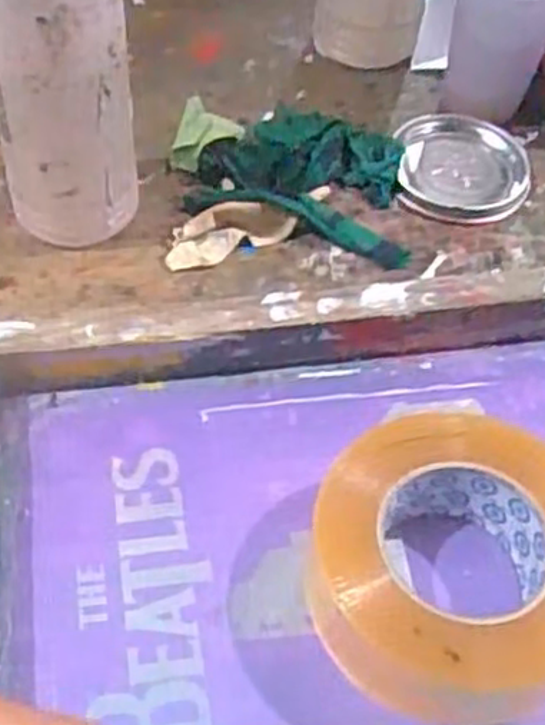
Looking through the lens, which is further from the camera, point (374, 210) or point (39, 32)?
point (374, 210)

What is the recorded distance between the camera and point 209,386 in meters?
0.540

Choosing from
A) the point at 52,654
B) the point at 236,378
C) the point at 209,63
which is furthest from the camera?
the point at 209,63

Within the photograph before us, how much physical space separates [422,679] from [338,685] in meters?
0.039

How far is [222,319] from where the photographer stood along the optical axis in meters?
0.517

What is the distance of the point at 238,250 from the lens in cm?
59.7

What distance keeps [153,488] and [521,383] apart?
8.63 inches

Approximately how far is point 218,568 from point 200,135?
323mm

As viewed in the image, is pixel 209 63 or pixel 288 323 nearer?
pixel 288 323

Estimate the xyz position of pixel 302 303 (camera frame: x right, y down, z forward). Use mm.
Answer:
(16, -33, 526)

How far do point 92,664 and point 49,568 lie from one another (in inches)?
2.15

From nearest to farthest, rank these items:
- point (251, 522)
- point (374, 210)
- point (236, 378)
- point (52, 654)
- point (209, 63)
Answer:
point (52, 654)
point (251, 522)
point (236, 378)
point (374, 210)
point (209, 63)

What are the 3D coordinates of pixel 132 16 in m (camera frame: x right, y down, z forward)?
(-0.116, -0.284, 0.755)

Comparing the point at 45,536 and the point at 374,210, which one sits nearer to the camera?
the point at 45,536

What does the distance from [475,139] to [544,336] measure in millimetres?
174

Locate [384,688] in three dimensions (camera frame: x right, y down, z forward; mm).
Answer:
(50, 150, 440)

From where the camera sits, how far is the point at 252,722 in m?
0.429

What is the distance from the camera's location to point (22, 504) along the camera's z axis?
48.6 centimetres

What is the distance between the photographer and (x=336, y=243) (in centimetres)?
60.7

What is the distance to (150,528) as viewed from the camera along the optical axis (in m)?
0.482

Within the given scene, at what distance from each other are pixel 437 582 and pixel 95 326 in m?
0.224

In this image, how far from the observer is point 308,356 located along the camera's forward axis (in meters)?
0.547

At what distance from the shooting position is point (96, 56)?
49.8 cm
